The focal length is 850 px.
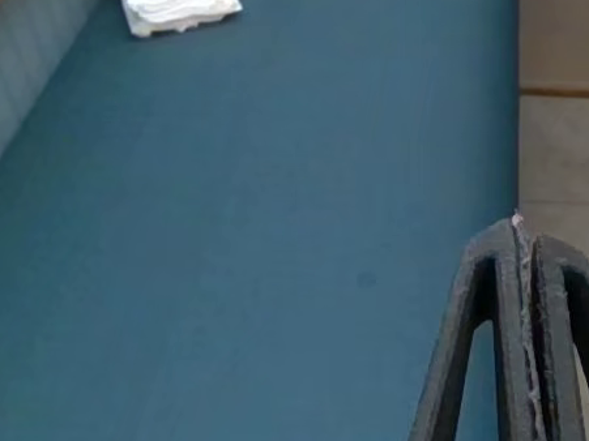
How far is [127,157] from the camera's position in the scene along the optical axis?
2.752ft

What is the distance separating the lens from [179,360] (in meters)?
0.646

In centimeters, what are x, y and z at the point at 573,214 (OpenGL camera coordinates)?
(46.7, 1.2, -137.7)

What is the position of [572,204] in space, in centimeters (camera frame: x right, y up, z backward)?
(47.0, 3.0, -139.3)

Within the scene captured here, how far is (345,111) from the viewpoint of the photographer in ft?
2.809

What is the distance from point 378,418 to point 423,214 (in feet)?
0.701

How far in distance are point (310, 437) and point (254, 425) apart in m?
0.041

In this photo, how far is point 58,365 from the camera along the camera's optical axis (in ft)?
2.157

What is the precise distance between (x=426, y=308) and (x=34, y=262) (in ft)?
1.071

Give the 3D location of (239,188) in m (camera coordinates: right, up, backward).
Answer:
(-0.046, 0.028, -0.785)

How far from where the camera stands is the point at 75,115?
89.9cm

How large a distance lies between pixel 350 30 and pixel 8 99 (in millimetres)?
355

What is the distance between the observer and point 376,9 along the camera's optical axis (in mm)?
990

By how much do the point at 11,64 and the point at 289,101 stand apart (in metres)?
0.267

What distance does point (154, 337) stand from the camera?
66.7 cm

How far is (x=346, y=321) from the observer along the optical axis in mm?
654

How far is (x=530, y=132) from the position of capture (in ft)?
5.065

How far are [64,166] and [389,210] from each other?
309 millimetres
